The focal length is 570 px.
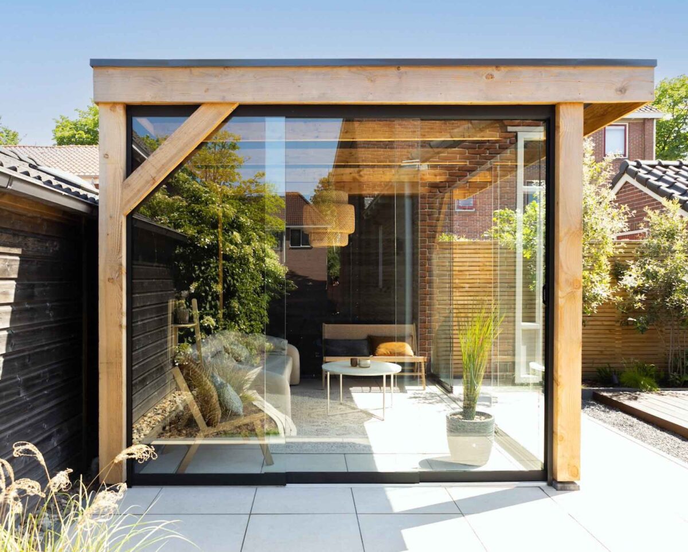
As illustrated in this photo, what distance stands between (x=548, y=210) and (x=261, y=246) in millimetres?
1980

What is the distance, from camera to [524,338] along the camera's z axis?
13.3 ft

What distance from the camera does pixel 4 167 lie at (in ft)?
9.21

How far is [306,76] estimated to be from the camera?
3738 millimetres

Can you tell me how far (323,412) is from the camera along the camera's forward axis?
4039mm

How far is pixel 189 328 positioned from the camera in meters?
3.84

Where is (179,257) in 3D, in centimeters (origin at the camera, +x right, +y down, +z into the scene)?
(-110, -13, 381)

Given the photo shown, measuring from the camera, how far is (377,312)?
415 centimetres

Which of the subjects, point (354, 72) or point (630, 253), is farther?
point (630, 253)

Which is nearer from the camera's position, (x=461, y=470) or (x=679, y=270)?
(x=461, y=470)

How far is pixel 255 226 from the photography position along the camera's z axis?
12.5ft

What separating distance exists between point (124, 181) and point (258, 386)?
1.61 metres

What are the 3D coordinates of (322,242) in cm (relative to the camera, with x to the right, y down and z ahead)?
(-16, -24, 414)

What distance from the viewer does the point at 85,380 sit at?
416 cm

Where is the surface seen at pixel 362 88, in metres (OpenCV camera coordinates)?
(0.12, -1.23, 3.75)

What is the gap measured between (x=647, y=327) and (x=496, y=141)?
4.23 metres

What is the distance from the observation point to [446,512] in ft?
11.3

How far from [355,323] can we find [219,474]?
4.56 feet

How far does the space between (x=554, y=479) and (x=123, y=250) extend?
3251mm

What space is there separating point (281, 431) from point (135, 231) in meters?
1.67

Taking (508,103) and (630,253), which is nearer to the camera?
(508,103)
